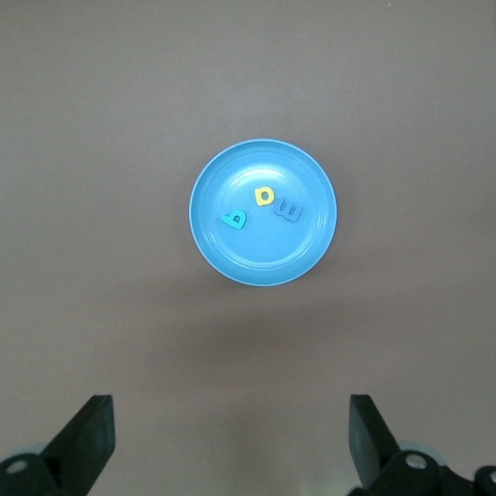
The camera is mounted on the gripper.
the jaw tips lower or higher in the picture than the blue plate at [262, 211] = lower
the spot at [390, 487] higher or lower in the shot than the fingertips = lower
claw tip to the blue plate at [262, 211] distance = 40.8 centimetres
